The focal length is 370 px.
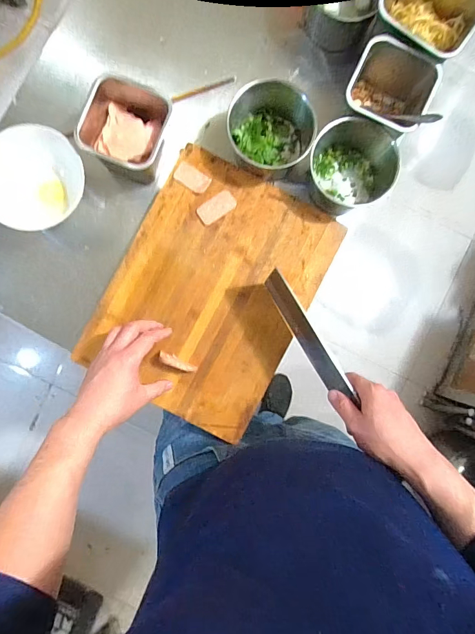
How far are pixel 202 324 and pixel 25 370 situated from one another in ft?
3.88

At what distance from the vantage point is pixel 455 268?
1481mm

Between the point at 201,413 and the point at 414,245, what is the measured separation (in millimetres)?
1282

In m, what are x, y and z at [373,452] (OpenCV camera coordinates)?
(0.157, 0.157, 0.431)

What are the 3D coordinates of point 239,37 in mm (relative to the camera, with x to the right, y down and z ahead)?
(3, -476, 632)

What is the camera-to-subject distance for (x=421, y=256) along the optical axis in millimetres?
1508

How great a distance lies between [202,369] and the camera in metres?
0.60

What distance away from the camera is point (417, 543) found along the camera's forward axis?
0.36 meters

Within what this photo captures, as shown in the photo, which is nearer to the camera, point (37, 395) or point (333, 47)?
point (333, 47)

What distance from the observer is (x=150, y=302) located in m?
0.60

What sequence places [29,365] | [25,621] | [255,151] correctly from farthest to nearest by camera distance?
1. [29,365]
2. [255,151]
3. [25,621]

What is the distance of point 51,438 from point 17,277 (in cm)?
31.3

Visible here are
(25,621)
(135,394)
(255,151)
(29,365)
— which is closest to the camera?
(25,621)

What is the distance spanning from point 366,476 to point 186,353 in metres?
0.31

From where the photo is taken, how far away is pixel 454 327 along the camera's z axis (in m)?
1.49

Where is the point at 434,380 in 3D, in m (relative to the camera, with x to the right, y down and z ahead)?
(0.792, 0.256, 1.498)

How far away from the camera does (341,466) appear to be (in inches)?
17.19

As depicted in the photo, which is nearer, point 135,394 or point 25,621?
point 25,621

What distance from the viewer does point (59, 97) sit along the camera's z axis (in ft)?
2.05

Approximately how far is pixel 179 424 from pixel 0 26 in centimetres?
166.8

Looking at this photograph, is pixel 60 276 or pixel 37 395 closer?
pixel 60 276

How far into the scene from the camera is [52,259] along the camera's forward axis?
24.25 inches

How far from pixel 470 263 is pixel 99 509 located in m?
1.74
